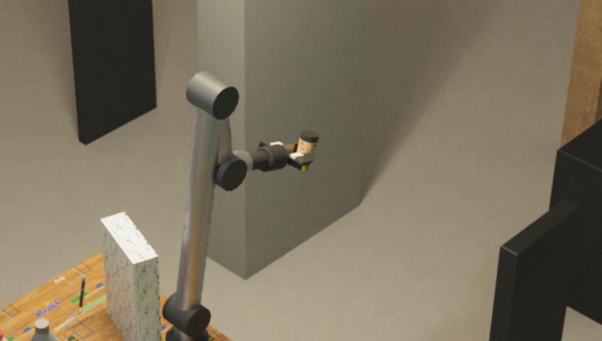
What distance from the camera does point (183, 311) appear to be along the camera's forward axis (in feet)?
11.689

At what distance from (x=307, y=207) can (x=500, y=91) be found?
3.885 ft

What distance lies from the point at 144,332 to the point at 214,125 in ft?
1.844

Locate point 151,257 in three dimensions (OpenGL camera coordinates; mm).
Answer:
(-334, -194, -3477)

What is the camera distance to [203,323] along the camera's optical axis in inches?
141.48

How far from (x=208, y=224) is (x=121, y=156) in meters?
2.041

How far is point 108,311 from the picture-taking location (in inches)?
147.10

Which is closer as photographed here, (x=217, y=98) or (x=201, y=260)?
(x=217, y=98)

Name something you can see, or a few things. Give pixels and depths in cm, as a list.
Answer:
- box (130, 280): 350.8 cm

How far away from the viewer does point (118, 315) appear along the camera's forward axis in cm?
367.1

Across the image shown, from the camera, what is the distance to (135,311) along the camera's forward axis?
354.0 cm

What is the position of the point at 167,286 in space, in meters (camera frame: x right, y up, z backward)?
(-0.420, -0.364, -4.886)

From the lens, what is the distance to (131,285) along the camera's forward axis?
3515mm

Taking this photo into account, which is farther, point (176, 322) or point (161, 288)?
point (161, 288)

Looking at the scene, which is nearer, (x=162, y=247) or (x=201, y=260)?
(x=201, y=260)

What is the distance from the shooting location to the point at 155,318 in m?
3.582

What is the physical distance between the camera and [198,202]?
3425 millimetres

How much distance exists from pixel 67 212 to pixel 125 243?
1.717 metres
